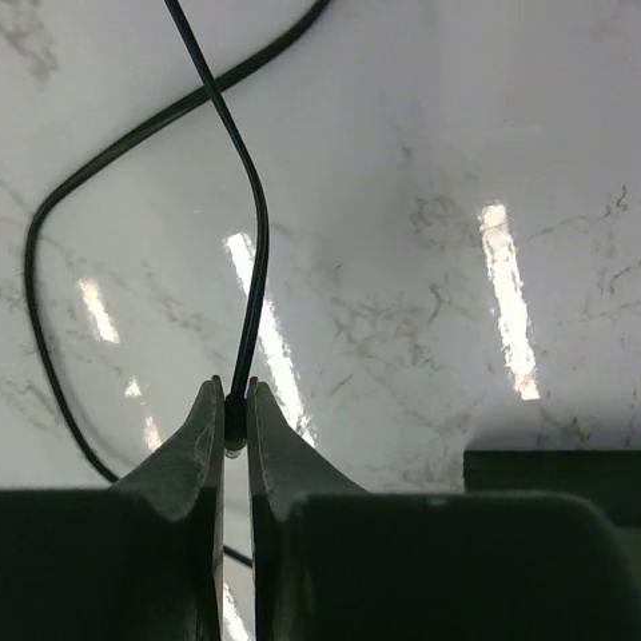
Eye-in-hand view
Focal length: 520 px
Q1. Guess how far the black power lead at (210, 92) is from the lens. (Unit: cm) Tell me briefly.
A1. Roughly 17.6 centimetres from the viewpoint.

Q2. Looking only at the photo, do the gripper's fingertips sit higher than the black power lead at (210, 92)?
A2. No.

